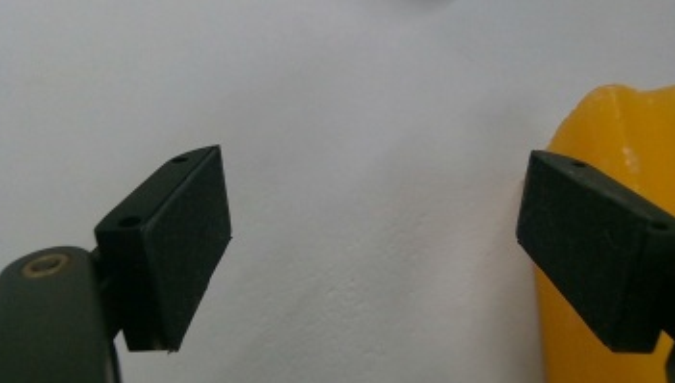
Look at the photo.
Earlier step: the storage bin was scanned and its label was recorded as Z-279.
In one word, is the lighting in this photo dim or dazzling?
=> Dim
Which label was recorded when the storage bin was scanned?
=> The label was Z-279.
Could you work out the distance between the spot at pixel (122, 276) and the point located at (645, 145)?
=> Approximately 13.2 cm.
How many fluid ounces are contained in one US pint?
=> One US pint contains 16 US fluid ounces.
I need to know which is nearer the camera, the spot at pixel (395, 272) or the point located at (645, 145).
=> The point located at (645, 145).
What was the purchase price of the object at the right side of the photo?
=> The price of that object cannot be determined from the photo.
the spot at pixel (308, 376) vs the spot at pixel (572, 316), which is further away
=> The spot at pixel (308, 376).
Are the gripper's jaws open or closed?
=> The gripper's jaws are open, with a wide gap between them.
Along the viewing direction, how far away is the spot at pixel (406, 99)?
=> Approximately 20.2 cm.
